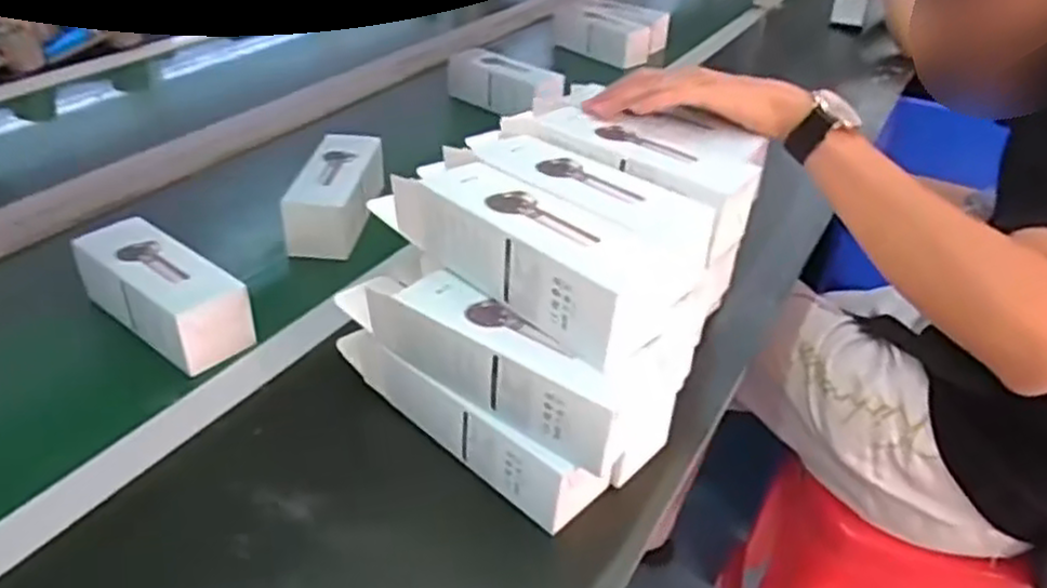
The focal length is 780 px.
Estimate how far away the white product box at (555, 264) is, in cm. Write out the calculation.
Endpoints: (392, 176), (661, 329)
Real size ~ 19.9 cm
Size in pixels = sqrt((661 - 392)**2 + (329 - 176)**2) = 309 px
Depth = focal length * real size / size in pixels = 780 * 19.9 / 309 = 50.2 cm
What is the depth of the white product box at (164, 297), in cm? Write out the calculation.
Endpoints: (89, 232), (242, 351)
Real size ~ 16.0 cm
Size in pixels = sqrt((242 - 89)**2 + (351 - 232)**2) = 194 px
Depth = focal length * real size / size in pixels = 780 * 16.0 / 194 = 64.3 cm
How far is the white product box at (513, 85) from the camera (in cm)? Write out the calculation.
Endpoints: (448, 59), (561, 96)
Real size ~ 16.5 cm
Size in pixels = sqrt((561 - 448)**2 + (96 - 59)**2) = 119 px
Depth = focal length * real size / size in pixels = 780 * 16.5 / 119 = 108.2 cm
